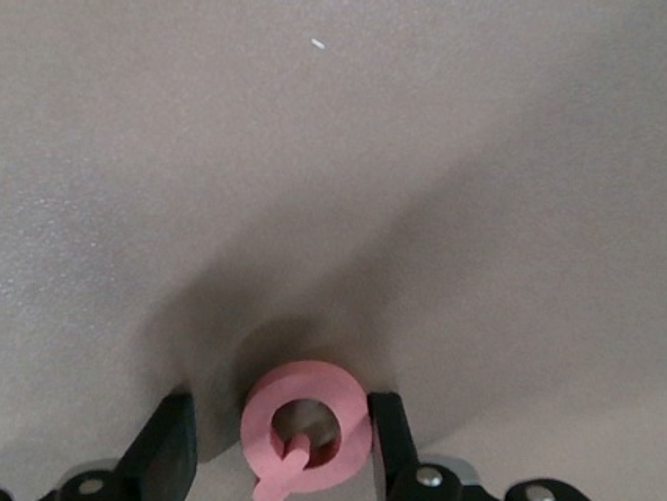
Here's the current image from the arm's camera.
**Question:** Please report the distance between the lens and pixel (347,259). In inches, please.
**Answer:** The camera is 5.9 inches from pixel (347,259).

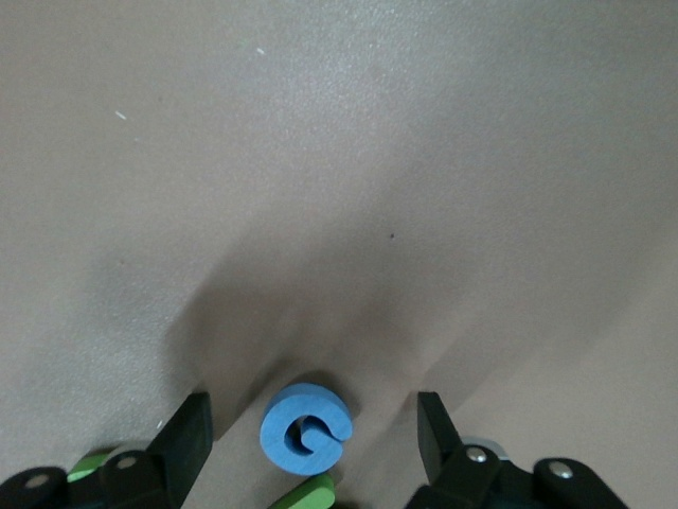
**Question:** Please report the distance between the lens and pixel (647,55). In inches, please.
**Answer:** The camera is 5.5 inches from pixel (647,55).

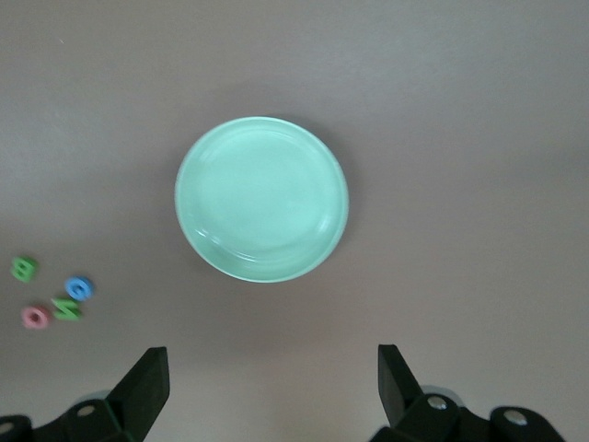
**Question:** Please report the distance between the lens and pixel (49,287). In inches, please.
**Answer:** The camera is 19.1 inches from pixel (49,287).

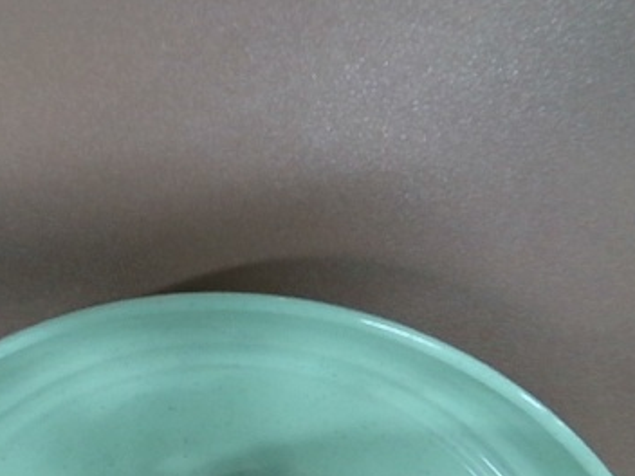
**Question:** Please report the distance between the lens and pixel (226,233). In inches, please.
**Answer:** The camera is 6.1 inches from pixel (226,233).

